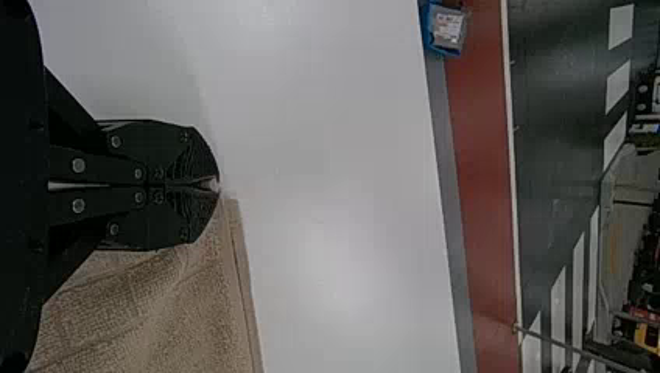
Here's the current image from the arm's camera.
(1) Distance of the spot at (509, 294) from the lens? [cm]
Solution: The spot at (509, 294) sits about 291.9 cm away.
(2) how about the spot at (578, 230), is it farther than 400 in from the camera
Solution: nope
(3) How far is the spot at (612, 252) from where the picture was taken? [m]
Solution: 6.090 m from the camera.
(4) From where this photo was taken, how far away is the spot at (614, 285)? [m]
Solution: Roughly 6.370 m.
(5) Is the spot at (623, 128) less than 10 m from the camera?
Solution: yep
